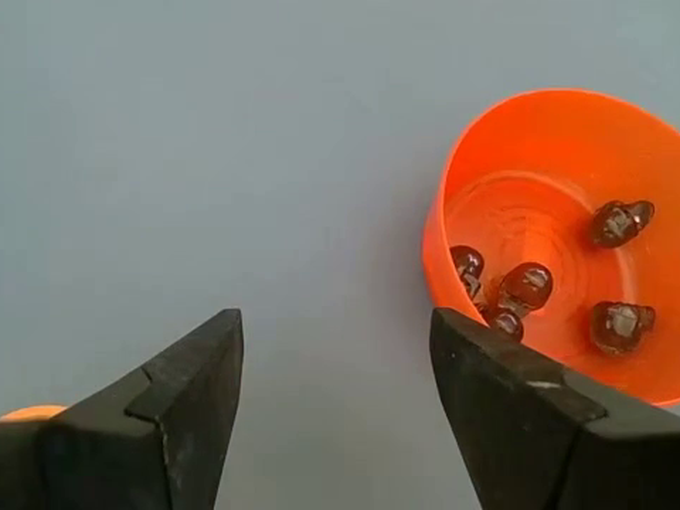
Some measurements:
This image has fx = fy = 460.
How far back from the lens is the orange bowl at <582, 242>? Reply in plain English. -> Relative to the camera, the orange bowl at <582, 242> sits at a depth of 21.4 cm.
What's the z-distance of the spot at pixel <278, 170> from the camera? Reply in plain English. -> Seen from the camera, the spot at pixel <278, 170> lies at a depth of 20.3 cm.
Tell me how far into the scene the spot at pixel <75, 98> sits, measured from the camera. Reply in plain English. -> In this image, the depth of the spot at pixel <75, 98> is roughly 19.8 cm.
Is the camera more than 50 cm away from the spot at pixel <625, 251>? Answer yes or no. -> no
